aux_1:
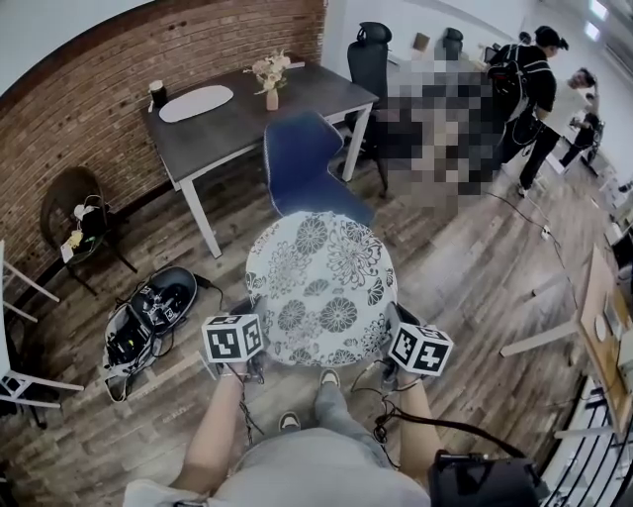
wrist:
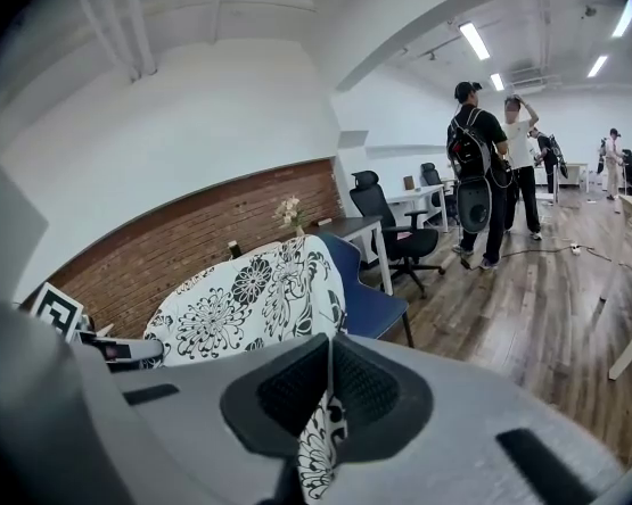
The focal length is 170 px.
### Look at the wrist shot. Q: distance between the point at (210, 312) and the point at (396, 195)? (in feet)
8.4 feet

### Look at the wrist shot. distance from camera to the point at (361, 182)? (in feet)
4.8 feet

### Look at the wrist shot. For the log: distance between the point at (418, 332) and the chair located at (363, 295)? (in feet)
1.7 feet

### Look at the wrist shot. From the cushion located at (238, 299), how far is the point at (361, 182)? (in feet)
4.9 feet

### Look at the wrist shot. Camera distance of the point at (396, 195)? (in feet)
7.3 feet

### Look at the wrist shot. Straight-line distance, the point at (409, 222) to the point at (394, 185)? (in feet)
2.2 feet

